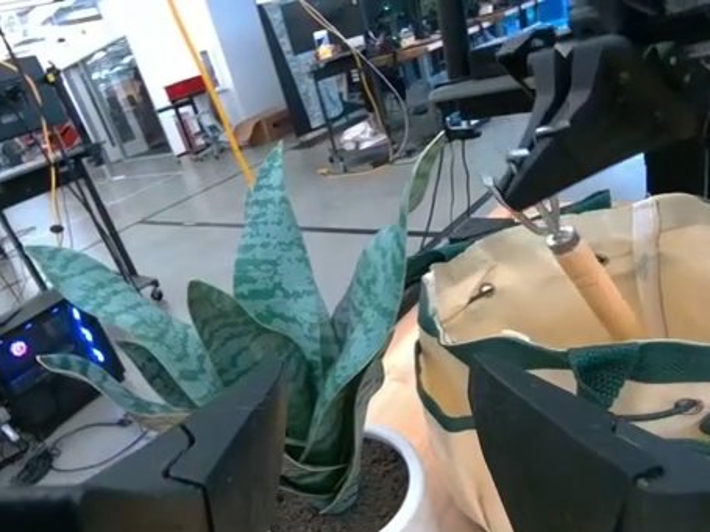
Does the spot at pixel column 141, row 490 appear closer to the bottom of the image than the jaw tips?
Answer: yes
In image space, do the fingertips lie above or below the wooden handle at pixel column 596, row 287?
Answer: below
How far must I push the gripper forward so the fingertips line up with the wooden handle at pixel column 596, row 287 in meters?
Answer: 0.157 m
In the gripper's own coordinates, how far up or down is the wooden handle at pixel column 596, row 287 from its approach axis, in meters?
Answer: down by 0.038 m
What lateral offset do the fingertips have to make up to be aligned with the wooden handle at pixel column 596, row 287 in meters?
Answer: right by 0.134 m
